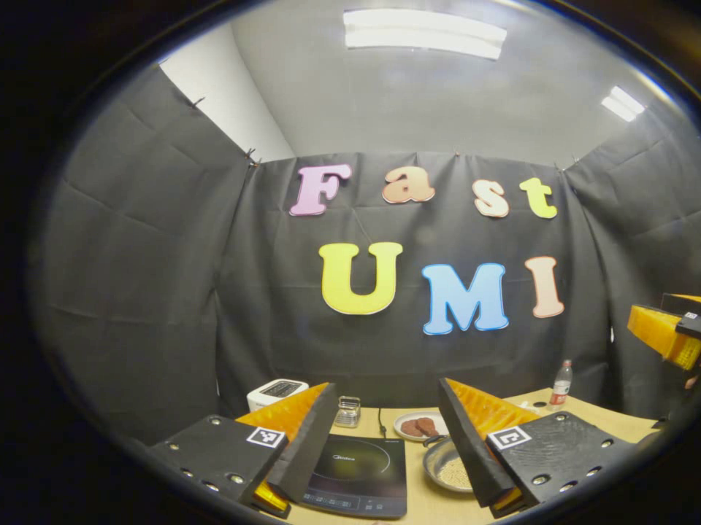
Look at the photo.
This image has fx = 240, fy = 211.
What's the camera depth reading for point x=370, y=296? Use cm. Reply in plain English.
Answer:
It's 90 centimetres away.
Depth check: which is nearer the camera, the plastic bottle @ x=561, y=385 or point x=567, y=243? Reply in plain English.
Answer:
The closer one is the plastic bottle @ x=561, y=385.
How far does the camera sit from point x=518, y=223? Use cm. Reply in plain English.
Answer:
Point x=518, y=223 sits about 91 centimetres away.
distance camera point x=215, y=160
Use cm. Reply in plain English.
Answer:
Estimated at 104 centimetres.
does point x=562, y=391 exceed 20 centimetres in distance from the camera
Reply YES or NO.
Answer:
YES
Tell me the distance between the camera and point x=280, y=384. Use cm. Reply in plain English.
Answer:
Depth: 64 centimetres.
